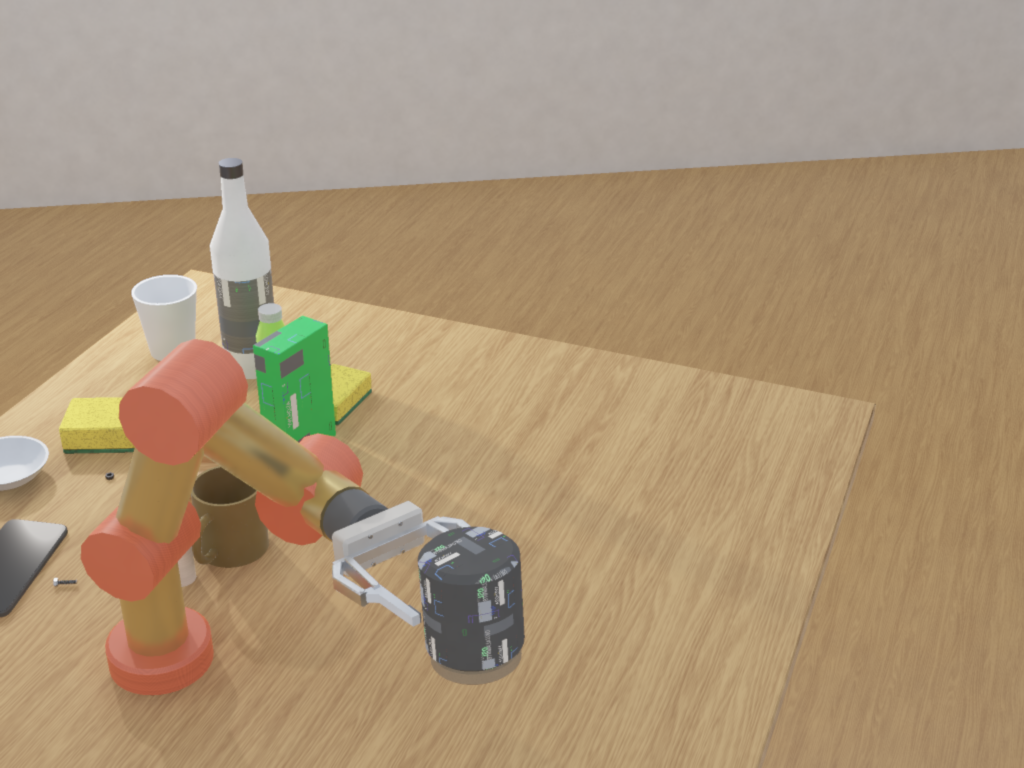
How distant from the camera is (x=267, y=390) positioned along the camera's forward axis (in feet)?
5.583

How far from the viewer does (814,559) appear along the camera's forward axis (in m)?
1.598

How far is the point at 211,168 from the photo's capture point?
4.430 meters

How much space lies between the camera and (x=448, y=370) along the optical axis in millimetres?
1950

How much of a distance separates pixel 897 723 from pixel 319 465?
1.509 meters

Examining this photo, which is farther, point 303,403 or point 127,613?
point 303,403

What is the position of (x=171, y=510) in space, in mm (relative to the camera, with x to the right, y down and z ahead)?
(-316, 117, 1310)

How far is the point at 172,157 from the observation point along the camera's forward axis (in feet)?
14.407

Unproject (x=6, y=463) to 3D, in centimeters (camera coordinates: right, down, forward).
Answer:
(-62.6, 9.8, 174.8)

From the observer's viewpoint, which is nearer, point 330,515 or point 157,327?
point 330,515

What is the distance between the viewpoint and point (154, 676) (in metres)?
1.393

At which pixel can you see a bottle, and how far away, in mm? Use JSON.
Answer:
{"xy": [239, 268], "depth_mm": 1841}

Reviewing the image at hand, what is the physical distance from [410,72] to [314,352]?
9.213 ft

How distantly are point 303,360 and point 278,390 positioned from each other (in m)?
0.048

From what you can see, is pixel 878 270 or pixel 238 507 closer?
pixel 238 507

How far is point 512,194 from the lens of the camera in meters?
4.497

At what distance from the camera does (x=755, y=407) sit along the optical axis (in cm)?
187.1

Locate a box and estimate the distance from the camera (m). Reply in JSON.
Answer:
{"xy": [296, 379], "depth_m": 1.704}

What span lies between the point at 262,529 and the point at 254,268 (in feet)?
1.357
